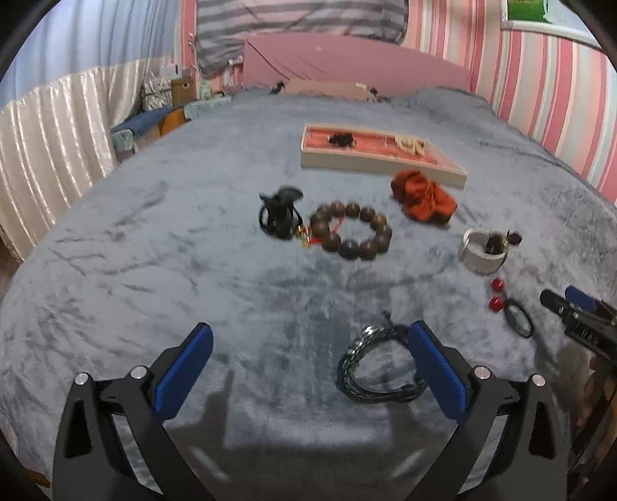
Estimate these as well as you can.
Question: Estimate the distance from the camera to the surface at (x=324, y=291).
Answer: 20.7 cm

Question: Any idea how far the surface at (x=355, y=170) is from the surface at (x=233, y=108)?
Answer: 81.9 cm

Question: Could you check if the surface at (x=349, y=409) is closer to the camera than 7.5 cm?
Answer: No

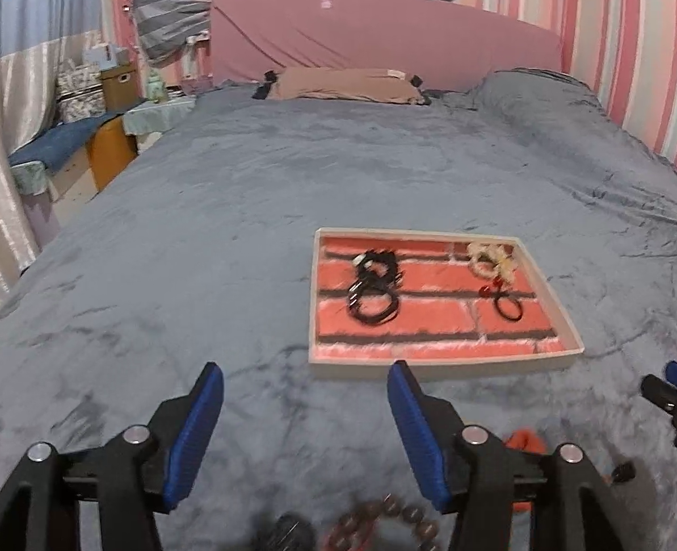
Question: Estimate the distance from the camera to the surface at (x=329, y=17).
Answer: 143.0 cm

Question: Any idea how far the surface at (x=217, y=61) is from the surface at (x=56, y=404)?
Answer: 181.1 cm

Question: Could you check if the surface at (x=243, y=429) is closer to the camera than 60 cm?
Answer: Yes

